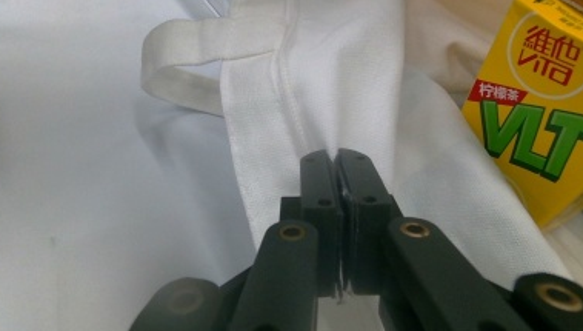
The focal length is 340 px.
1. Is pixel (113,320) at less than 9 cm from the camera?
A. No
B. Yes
A. No
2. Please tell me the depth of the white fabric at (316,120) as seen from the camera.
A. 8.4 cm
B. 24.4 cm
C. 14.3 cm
C. 14.3 cm
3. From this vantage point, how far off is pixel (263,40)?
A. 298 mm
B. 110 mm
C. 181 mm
C. 181 mm
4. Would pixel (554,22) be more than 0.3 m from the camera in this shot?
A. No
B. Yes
A. No
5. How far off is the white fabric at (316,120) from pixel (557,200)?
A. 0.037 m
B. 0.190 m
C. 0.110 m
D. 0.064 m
C. 0.110 m
